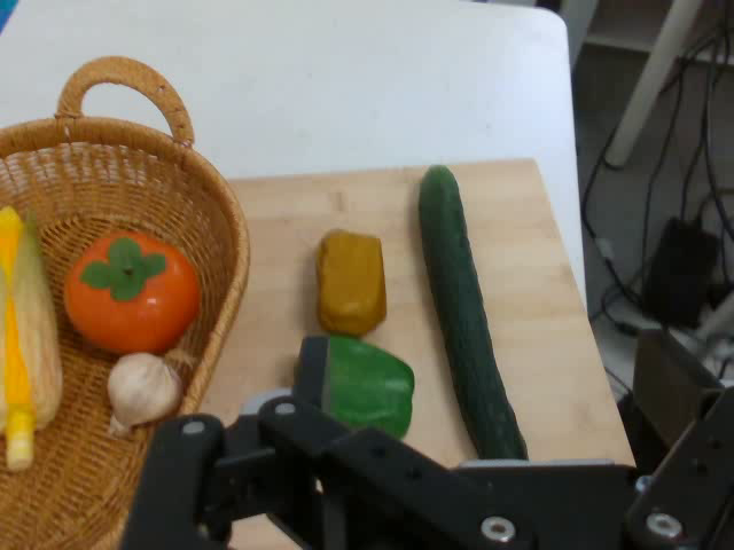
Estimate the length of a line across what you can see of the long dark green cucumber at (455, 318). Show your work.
Actual span ≈ 3.4 cm
Edge pixels: (440, 323), (484, 311)
Span in the image = √((484 − 440)² + (323 − 311)²) = 46 px
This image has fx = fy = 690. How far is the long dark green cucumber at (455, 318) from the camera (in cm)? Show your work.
Distance = focal length × actual span ÷ span in the image = 690 × 3.4 ÷ 46 = 51.0 cm
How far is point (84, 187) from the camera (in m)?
0.580
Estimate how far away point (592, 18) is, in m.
1.232
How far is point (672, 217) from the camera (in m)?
1.353
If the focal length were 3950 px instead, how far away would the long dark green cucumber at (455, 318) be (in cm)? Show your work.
Distance = focal length × actual span ÷ span in the image = 3950 × 3.4 ÷ 46 = 292.0 cm
